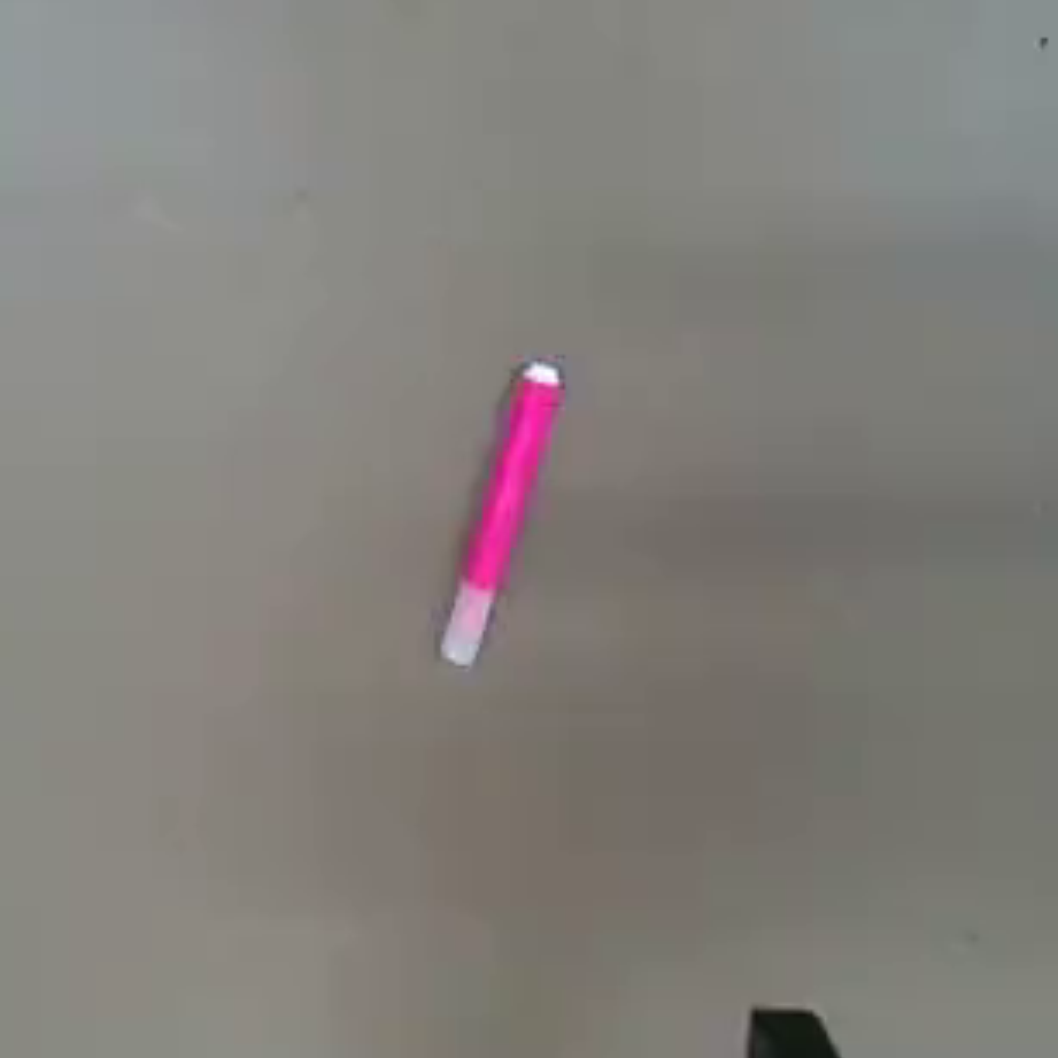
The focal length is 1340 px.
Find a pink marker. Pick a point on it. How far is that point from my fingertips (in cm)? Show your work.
Where the fingertips would meet: at (362, 1029), depth ≈ 15.6 cm
Pink marker: at (504, 508), depth ≈ 56.2 cm
Forward = object depth − fingertip depth = 56.2 − 15.6 = 40.6 cm
Right of the fingertips ≈ 3.8 cm
Down from the fingertips ≈ -8.7 cm
Distance = √(forward² + right² + down²) = √(40.6² + 3.8² + (-8.7)²) = 41.7 cm
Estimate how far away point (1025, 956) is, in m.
0.653
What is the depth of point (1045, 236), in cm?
54.9
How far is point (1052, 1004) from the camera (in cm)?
66.2
